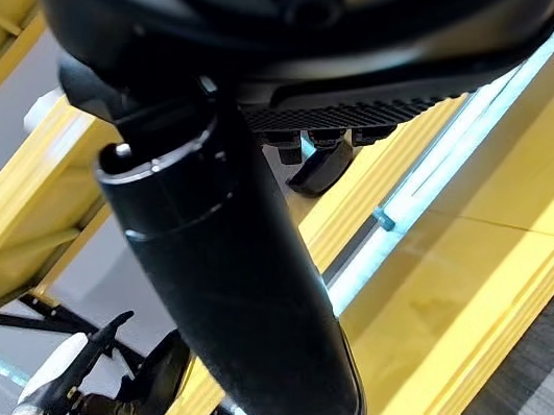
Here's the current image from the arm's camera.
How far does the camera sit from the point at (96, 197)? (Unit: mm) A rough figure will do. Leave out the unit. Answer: 775
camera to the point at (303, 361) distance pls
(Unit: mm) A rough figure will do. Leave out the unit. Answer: 71
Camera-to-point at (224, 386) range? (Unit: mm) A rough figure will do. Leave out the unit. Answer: 74
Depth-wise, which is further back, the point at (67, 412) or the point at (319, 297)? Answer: point at (67, 412)
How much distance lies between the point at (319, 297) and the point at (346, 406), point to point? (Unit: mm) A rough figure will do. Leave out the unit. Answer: 35
